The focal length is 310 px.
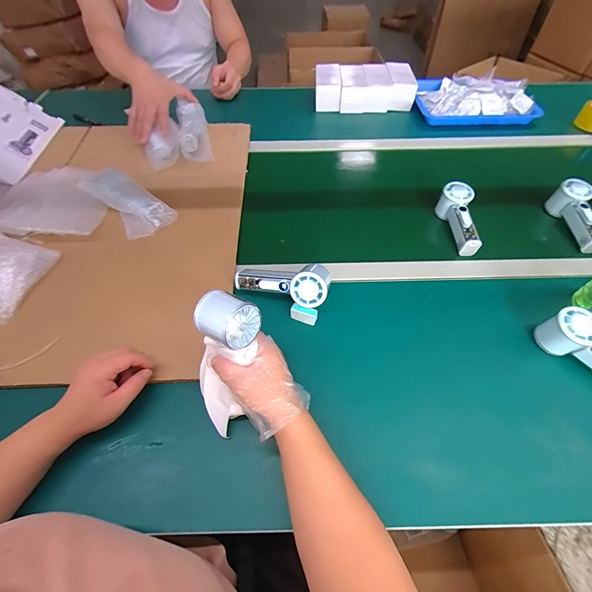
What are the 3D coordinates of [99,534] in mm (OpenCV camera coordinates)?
(-166, 202, 263)

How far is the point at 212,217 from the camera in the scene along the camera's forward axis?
61.4 centimetres

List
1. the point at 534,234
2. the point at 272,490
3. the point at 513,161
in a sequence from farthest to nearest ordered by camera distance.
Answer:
the point at 513,161, the point at 534,234, the point at 272,490

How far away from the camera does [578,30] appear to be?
146.0 cm

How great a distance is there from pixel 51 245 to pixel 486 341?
782mm

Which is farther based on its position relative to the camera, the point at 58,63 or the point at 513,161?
the point at 58,63

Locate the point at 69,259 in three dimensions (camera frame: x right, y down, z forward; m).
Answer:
(-0.415, -0.068, 0.570)

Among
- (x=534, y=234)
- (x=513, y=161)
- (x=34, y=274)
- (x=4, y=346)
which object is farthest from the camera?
(x=513, y=161)

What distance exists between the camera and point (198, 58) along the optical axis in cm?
103.2

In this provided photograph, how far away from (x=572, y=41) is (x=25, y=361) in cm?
240.7

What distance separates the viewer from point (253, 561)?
421 mm

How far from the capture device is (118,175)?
0.596 meters

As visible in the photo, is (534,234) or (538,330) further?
(534,234)

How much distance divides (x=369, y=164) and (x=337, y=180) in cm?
10.5

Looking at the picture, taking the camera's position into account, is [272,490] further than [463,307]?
No

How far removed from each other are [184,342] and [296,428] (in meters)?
0.230

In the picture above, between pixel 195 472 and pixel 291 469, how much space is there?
0.449ft

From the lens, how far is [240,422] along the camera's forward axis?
416 millimetres

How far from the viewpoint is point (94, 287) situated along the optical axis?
53.2cm

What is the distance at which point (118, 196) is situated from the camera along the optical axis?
62.1cm

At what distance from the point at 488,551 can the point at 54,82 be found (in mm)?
2179

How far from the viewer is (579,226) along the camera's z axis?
0.591 meters

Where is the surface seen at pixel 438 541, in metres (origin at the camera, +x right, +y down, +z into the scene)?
(0.391, 0.673, 0.851)
